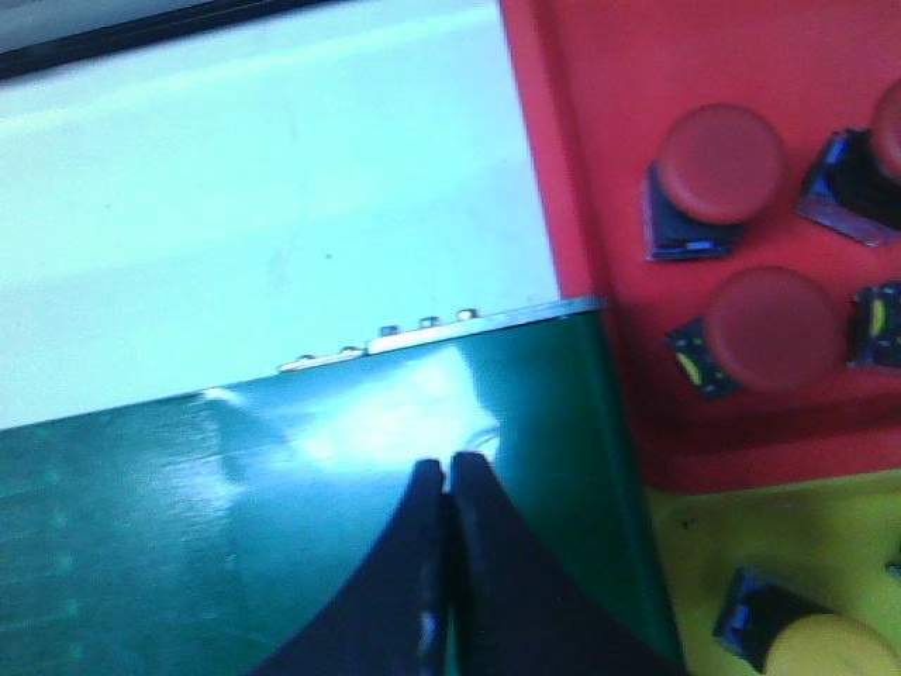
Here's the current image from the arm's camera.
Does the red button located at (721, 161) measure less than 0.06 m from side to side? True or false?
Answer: True.
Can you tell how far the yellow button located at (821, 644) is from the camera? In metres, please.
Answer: 0.197 m.
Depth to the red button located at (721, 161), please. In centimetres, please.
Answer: 21.4 cm.
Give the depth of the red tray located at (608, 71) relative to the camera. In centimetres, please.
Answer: 30.1 cm.
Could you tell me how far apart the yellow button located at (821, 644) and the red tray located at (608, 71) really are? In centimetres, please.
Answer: 22.8 cm.
